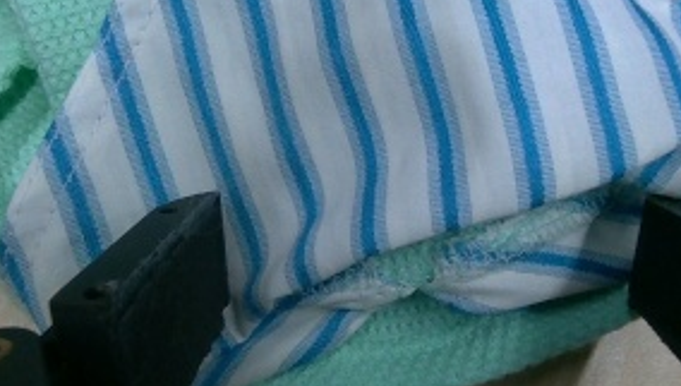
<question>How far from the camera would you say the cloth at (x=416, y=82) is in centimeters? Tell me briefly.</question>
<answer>Estimated at 8.3 centimeters.</answer>
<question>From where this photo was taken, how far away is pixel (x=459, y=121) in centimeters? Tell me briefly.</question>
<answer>It's about 8.1 centimeters away.</answer>
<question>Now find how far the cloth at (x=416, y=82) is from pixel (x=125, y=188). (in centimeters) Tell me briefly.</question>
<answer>That's roughly 5.2 centimeters.</answer>
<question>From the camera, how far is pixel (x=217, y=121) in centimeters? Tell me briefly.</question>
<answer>Estimated at 9.1 centimeters.</answer>
